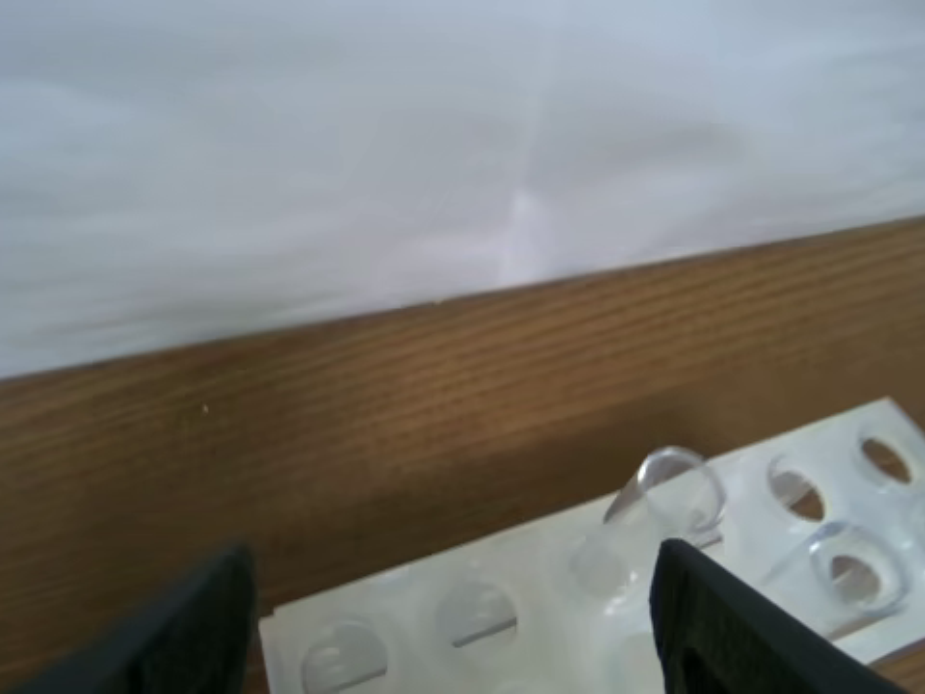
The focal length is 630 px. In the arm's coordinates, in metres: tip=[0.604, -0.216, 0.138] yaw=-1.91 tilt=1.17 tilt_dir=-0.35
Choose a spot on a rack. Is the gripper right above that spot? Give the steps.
Rack: pixel (407, 617)
Going straight down, the gripper lands at: (442, 653)
Offset right in the image ≈ -0.007 m
Offset up in the image ≈ 0.006 m
Image right, in the arm's axes = (cos(yaw), sin(yaw)) = (cos(-1.91), sin(-1.91)) = (-0.333, -0.943)
Image up, in the arm's axes = (-sin(yaw), cos(yaw)) = (0.943, -0.333)
Move = offset right · image right + offset up · image up = -0.007 · (-0.333, -0.943) + 0.006 · (0.943, -0.333) = (0.008, 0.005) m
Target = tip + move = (0.604, -0.216) + (0.008, 0.005) = (0.612, -0.211) m
Length of the move = √(0.008² + 0.005²) = 0.009 m
Lined up (within 0.02 m)? 0.009 < 0.02, so yes
